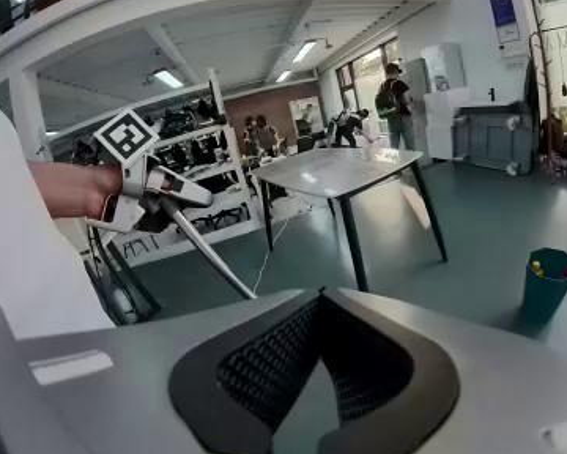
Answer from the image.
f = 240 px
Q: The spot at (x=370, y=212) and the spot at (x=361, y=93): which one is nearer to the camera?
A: The spot at (x=370, y=212).
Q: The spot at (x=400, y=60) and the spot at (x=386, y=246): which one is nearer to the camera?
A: The spot at (x=386, y=246).
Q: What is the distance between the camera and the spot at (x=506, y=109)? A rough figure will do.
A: 1.6 m.
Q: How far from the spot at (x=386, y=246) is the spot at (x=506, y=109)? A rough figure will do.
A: 2.0 m.
